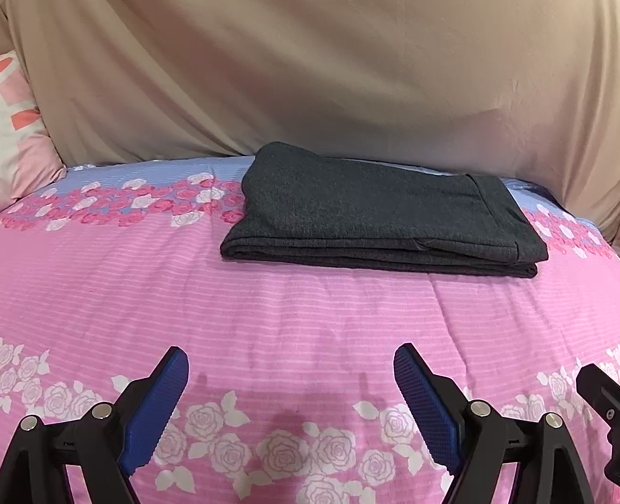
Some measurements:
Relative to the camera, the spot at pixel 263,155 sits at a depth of 31.9 centimetres.
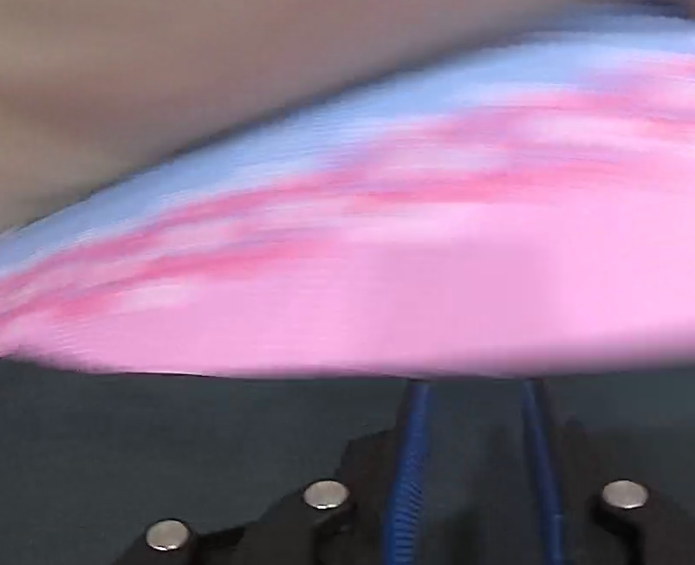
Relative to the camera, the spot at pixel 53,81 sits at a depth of 41.0 centimetres.
